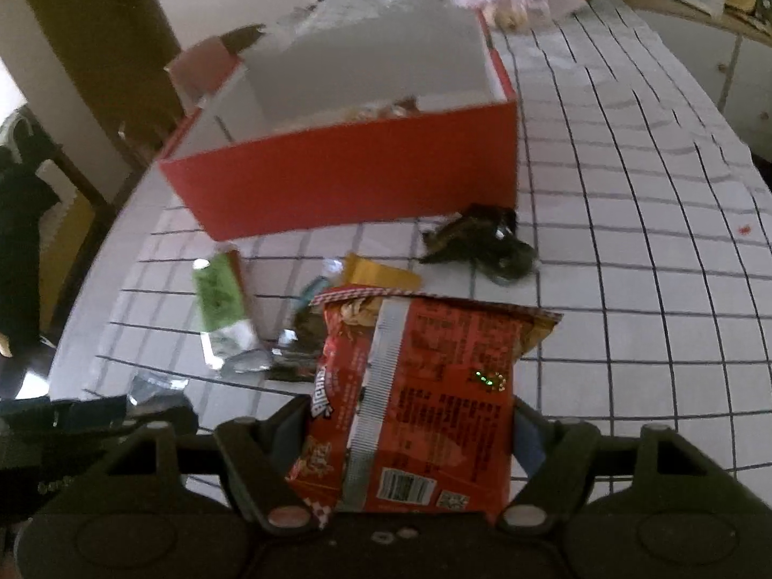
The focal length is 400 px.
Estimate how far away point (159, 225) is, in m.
0.385
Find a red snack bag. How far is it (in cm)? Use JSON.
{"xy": [409, 429], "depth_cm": 11.6}
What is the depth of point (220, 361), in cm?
25.9
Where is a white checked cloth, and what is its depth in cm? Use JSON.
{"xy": [674, 269], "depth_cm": 25.9}
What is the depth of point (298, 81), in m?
0.399
